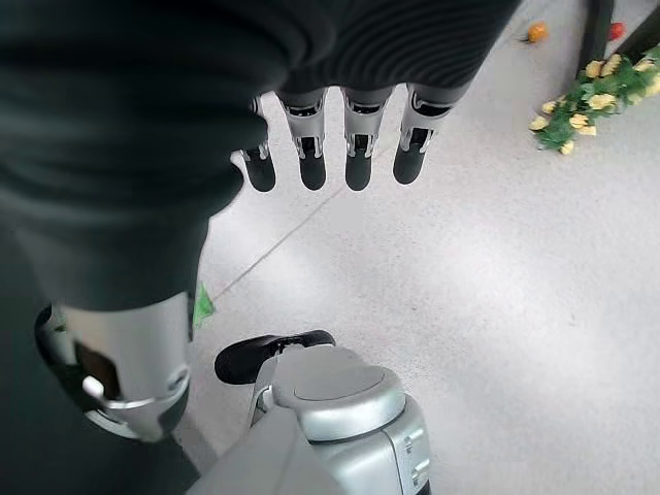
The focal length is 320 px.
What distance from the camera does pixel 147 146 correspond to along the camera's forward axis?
0.051 m

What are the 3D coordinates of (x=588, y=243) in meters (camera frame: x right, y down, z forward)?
(0.453, -0.032, 0.538)

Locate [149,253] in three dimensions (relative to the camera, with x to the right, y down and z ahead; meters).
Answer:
(-0.031, -0.002, 0.061)

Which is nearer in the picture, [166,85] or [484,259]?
[166,85]

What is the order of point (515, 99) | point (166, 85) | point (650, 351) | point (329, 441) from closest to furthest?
point (166, 85)
point (329, 441)
point (650, 351)
point (515, 99)

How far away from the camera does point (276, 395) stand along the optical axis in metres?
0.198

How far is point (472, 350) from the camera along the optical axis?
51.5 centimetres

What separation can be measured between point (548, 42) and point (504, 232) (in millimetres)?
400

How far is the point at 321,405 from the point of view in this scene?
0.575 feet

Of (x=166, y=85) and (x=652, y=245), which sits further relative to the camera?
(x=652, y=245)

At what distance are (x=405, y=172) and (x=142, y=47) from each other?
148mm

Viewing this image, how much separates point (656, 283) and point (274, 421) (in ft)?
2.222

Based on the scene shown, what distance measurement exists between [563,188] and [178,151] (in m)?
0.685

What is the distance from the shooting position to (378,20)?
67mm

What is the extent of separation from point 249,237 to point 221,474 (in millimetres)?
458

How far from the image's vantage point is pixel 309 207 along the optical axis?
0.574 m

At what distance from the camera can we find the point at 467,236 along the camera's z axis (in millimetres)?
550

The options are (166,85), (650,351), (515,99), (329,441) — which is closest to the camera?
(166,85)

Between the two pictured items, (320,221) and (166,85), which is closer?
(166,85)

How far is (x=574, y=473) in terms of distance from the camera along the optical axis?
1.565 feet

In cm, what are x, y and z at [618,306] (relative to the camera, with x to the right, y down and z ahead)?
(48.5, 7.0, 51.7)

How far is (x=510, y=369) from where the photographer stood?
0.508 m

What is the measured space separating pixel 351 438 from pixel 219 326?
0.412 meters
